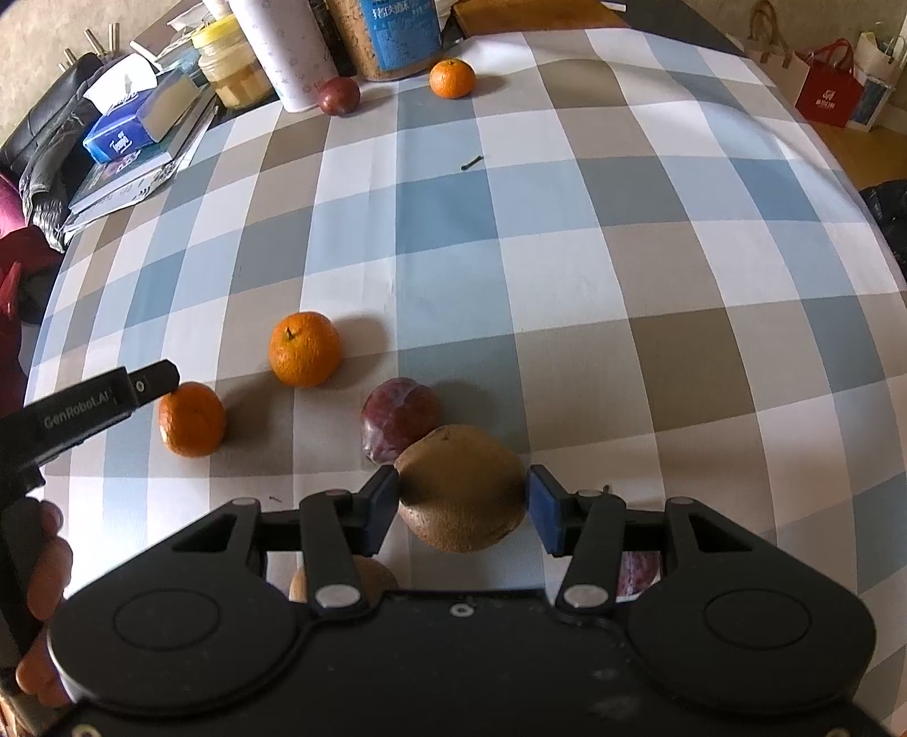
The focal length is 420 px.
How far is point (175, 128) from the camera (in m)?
0.35
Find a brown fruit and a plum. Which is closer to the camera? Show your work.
Brown fruit: pixel (461, 482), depth ≈ 12.9 cm
Plum: pixel (401, 410), depth ≈ 18.6 cm
Compare the depths: 12.9 < 18.6
Closer to the camera: brown fruit
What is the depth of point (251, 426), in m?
0.23
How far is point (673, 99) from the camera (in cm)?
26.9
